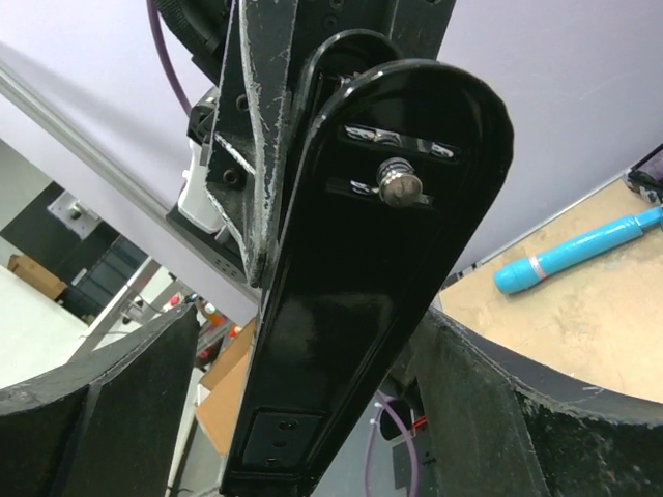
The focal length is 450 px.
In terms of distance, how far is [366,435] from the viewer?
2.368 ft

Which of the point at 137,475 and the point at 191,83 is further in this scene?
the point at 191,83

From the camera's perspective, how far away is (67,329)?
2.778 m

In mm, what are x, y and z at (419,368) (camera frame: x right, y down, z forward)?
(26, 36, 138)

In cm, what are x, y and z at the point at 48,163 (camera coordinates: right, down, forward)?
(-65.5, -19.8, 99.7)

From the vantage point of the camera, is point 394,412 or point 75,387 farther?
point 394,412

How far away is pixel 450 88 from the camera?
7.1 cm

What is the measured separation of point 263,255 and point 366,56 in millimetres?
58

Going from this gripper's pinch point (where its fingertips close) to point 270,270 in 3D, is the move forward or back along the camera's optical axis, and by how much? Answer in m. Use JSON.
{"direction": "back", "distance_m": 0.047}

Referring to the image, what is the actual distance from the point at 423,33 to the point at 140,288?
130.4 centimetres

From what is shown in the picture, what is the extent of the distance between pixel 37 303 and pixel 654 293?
10.277ft

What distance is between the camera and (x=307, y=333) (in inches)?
4.14

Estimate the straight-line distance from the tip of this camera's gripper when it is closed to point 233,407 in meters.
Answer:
0.883

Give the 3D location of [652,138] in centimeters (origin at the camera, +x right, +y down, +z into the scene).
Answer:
(50.3, -17.3, 73.4)

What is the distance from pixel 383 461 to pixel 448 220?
0.662m

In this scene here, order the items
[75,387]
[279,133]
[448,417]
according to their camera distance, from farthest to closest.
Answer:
[279,133] → [448,417] → [75,387]

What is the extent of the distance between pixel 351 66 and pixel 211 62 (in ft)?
0.559

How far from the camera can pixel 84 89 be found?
74.1 cm

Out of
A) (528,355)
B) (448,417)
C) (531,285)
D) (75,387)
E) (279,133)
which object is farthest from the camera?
(531,285)

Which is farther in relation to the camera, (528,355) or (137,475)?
(528,355)

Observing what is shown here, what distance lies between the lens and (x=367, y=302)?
0.326 ft

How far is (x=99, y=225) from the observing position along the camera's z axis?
119.3 centimetres

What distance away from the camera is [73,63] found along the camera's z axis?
717 mm

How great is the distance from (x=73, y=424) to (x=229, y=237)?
47.6 cm

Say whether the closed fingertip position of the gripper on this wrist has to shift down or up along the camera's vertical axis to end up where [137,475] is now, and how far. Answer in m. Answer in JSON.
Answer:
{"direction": "down", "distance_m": 0.020}

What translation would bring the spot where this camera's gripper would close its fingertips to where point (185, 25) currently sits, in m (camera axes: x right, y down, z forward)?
(-0.070, -0.152, 0.097)

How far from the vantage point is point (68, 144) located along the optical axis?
76.8 cm
